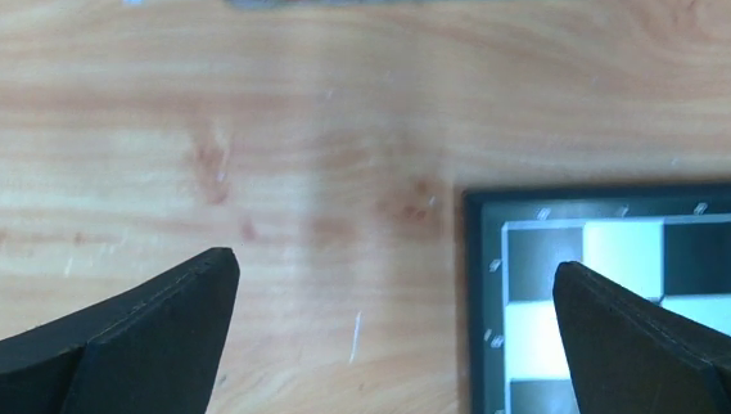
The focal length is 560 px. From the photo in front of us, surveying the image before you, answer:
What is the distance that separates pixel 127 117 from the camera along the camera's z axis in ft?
0.805

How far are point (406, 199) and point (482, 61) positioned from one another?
0.220ft

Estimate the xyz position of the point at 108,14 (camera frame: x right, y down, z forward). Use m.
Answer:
(-0.110, -0.083, 0.242)

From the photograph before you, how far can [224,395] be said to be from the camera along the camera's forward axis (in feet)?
0.833

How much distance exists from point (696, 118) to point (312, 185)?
0.548 feet

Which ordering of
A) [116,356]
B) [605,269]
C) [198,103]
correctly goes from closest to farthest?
[116,356], [605,269], [198,103]

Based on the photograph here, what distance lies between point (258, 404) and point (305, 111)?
0.434 ft

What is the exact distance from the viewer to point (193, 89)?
9.53 inches

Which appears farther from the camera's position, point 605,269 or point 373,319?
point 373,319

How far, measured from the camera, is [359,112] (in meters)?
0.238

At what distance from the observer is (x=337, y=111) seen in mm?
238

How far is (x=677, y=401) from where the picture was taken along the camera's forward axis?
8.1 centimetres

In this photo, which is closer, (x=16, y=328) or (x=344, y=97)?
(x=344, y=97)

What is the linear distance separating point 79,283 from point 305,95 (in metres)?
0.132

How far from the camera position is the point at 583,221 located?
0.717 ft

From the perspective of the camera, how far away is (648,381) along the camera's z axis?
9.1cm

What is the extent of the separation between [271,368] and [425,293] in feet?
0.252

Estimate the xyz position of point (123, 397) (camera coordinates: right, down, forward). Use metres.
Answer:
(-0.040, 0.031, 0.093)

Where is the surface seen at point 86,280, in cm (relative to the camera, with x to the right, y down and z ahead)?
(-12.4, 3.3, 25.3)

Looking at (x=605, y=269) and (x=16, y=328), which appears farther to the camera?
(x=16, y=328)

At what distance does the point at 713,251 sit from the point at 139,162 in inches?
9.61

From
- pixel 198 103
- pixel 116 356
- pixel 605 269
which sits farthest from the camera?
pixel 198 103

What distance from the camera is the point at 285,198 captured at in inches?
9.59
